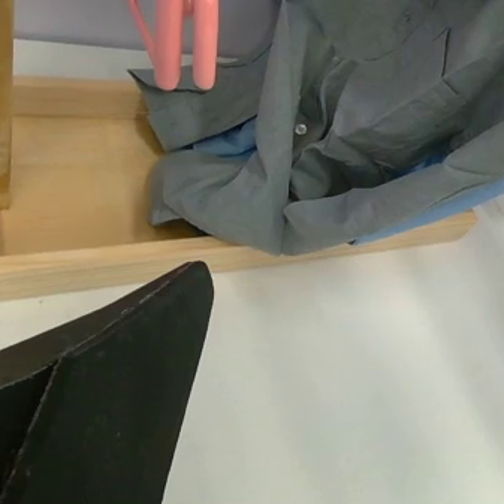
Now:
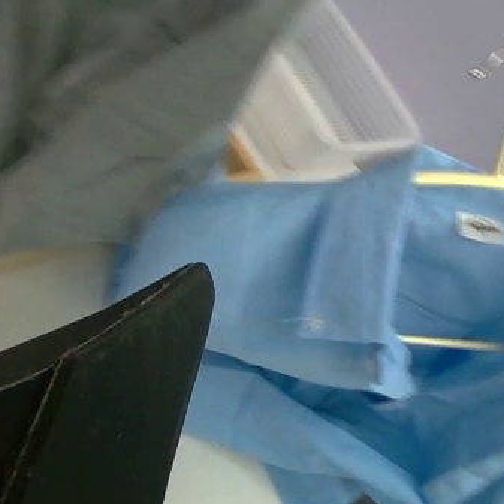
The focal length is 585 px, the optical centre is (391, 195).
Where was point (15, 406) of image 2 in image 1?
on the gripper
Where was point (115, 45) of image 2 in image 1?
[363, 96]
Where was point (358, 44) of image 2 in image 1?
out of view
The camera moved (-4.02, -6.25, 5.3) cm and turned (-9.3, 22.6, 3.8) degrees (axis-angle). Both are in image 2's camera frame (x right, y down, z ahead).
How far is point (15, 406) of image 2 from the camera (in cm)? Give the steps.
Same point in image 1: it moves with the camera, so can't triangulate
Depth ≈ 7.0 cm
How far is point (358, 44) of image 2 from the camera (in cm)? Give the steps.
Same point in image 1: out of view, so can't triangulate
Depth ≈ 101.3 cm
